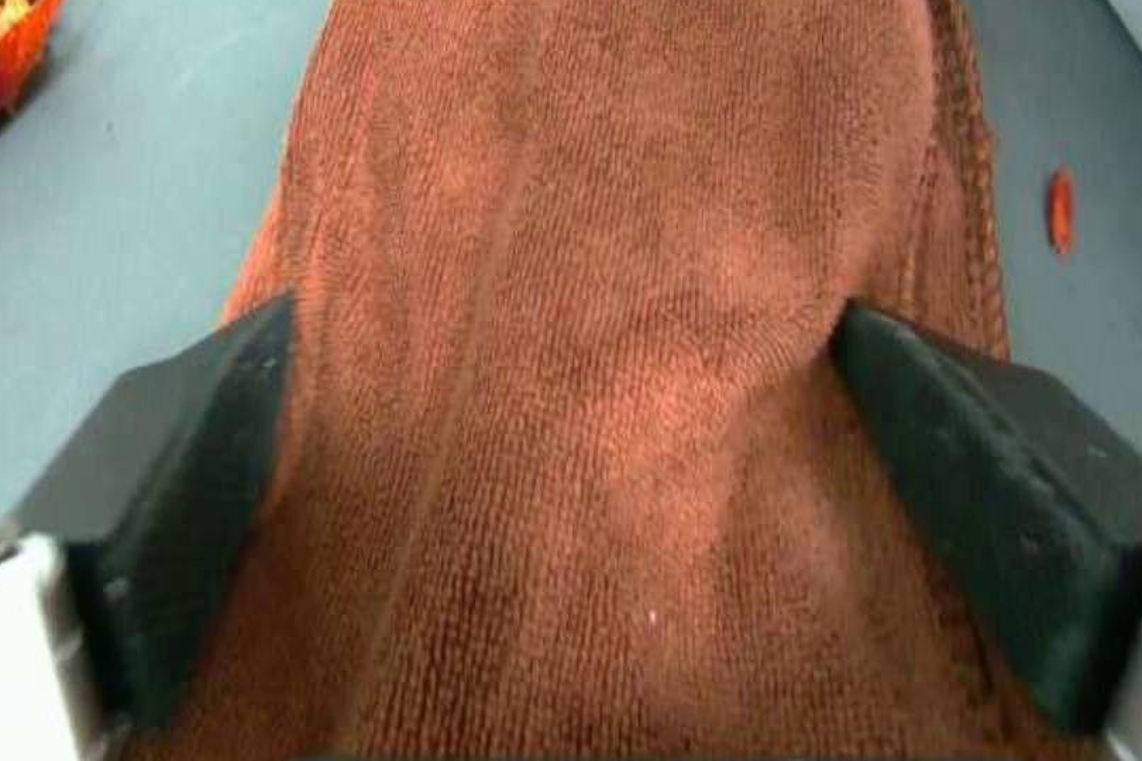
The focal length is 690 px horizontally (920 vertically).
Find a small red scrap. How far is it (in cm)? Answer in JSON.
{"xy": [1059, 209], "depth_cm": 13.3}
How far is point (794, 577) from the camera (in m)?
0.104
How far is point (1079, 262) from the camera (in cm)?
12.8
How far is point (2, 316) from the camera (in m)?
0.131
